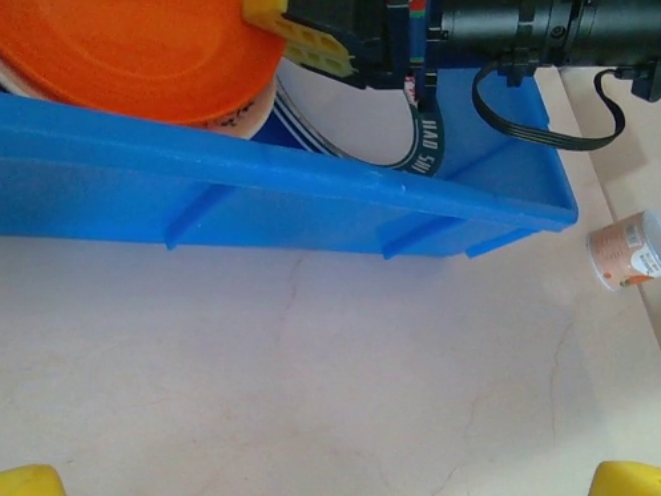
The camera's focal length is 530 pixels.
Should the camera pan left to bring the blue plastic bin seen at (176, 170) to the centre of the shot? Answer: Yes.
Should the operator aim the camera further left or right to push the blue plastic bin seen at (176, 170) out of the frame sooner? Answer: Right.
